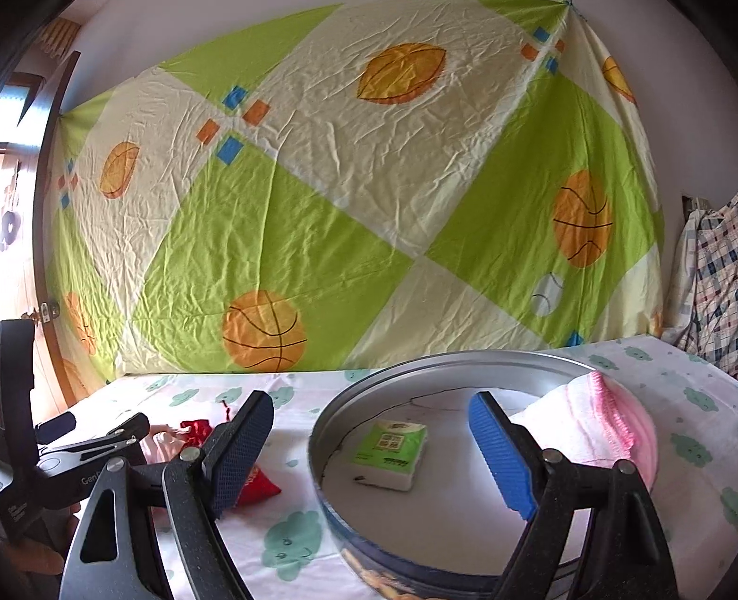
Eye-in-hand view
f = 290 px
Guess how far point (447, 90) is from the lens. Close to 33.3 centimeters.
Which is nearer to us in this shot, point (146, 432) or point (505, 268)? I'd say point (146, 432).
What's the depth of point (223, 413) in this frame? That's 34.9 centimeters.
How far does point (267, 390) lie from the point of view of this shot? Maybe 41.6 centimeters.
